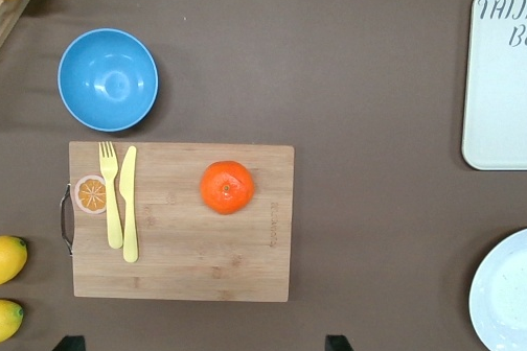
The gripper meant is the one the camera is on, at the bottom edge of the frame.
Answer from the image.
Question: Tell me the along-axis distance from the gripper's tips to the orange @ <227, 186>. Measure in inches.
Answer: 15.1 inches.

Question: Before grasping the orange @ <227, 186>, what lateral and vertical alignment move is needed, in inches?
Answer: Right: 0.1 inches, then up: 1.4 inches.

